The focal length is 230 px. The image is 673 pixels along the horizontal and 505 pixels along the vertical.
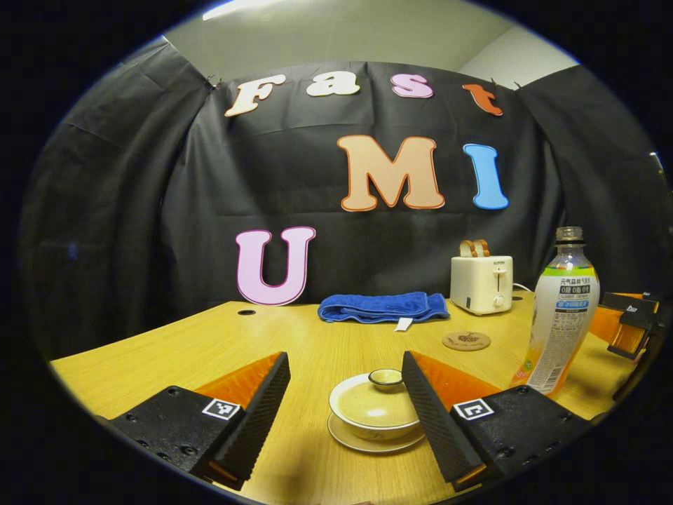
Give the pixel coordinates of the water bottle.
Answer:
[561,312]

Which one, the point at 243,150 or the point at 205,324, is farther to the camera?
the point at 243,150

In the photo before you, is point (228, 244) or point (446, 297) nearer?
point (446, 297)

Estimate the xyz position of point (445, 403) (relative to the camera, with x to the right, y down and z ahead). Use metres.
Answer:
(0.047, 0.075, 0.068)

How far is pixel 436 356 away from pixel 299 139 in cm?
83.6

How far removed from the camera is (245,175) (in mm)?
757

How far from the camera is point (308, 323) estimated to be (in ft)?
1.636

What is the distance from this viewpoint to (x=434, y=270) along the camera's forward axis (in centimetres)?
67.0

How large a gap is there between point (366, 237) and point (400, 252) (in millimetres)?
122

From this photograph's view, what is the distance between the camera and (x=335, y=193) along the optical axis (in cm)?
71.0

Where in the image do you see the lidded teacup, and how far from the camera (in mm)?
[376, 410], 111 mm

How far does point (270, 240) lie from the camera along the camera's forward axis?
0.749 meters

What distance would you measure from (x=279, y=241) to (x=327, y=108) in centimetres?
62.4

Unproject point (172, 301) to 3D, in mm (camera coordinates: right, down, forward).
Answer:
(-611, 202, 656)

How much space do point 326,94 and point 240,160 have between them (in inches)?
18.69

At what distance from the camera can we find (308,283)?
28.51 inches

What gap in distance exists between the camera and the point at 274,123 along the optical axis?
74.5 centimetres

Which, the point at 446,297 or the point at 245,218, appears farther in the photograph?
the point at 245,218

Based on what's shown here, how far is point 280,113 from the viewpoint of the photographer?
745 mm
